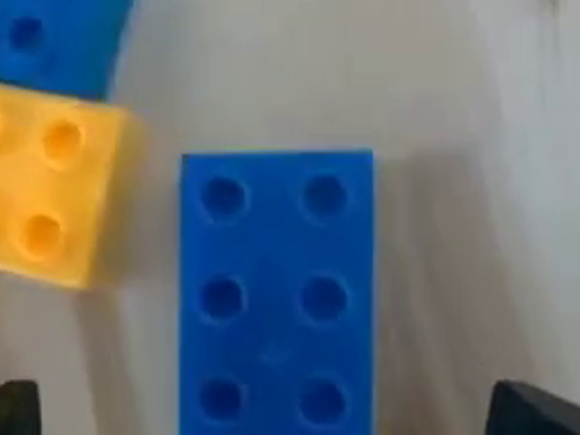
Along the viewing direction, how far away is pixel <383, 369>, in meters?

roughly 0.135 m

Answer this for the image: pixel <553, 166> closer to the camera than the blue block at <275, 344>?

nope

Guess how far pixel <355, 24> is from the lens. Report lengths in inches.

roughly 5.5 in

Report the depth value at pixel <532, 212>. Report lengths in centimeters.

roughly 13.5 cm

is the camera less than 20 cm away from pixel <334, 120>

yep

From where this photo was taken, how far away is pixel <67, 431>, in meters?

roughly 0.138 m

